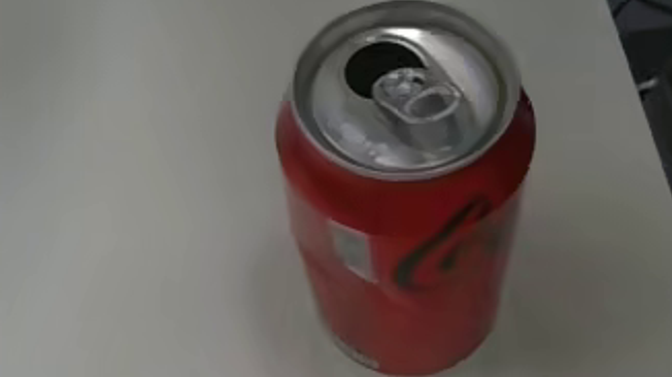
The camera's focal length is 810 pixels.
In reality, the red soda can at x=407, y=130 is 57 mm wide.
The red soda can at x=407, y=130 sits 188 mm from the camera.
